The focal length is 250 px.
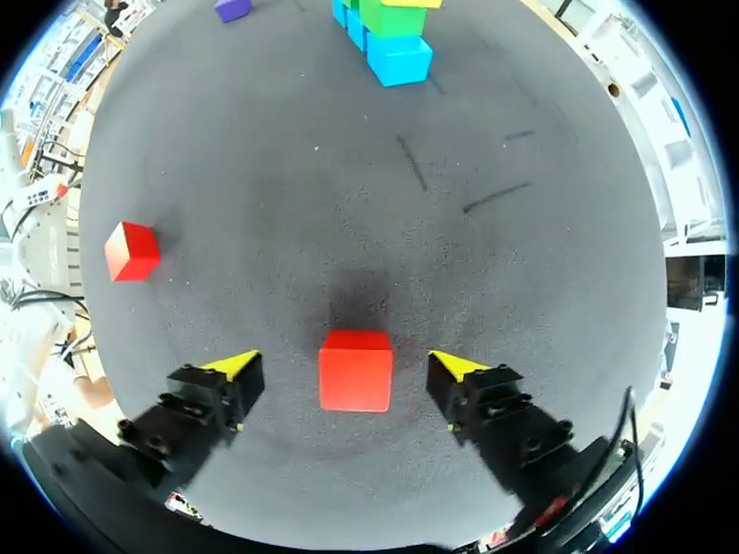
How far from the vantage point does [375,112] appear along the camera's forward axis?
0.124 m

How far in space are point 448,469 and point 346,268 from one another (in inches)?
6.31

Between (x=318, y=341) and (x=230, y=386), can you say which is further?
(x=318, y=341)

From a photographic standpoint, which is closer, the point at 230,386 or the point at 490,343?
the point at 230,386

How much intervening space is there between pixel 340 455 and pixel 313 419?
34 mm

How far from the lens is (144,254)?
11.6 cm

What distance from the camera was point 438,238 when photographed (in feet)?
0.400

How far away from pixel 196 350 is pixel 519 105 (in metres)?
0.285

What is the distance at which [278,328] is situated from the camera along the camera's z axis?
4.99 inches

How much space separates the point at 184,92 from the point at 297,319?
219 millimetres

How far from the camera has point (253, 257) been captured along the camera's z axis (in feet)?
0.419

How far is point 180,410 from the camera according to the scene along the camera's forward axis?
2.00 inches

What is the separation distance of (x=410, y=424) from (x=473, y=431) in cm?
7.8

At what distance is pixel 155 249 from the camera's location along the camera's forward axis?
0.421 feet

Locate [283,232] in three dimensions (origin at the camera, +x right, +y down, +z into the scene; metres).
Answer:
(-0.038, -0.020, 0.127)

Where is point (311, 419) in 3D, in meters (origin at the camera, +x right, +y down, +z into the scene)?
(-0.026, 0.091, 0.126)

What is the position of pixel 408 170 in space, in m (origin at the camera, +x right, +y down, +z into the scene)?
(0.029, -0.054, 0.123)

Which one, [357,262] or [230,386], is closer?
[230,386]

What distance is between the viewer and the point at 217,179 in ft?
0.424

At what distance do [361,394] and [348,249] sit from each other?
7.0 cm

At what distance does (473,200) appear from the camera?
121 mm
